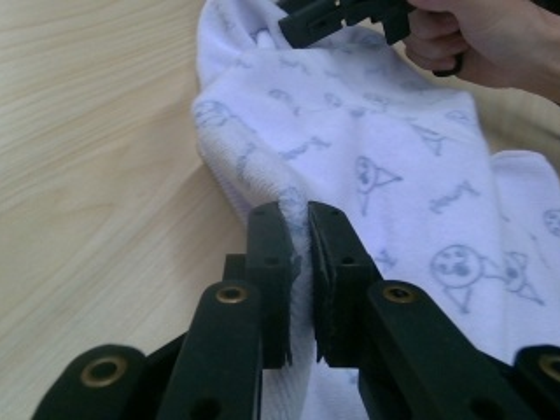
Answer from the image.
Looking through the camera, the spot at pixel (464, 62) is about 29.9 cm away.
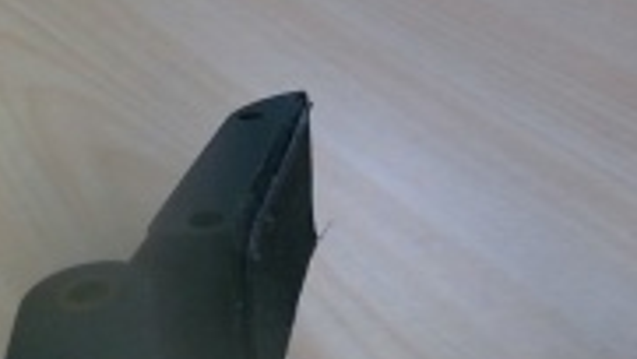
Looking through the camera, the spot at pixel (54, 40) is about 24.5 cm away.
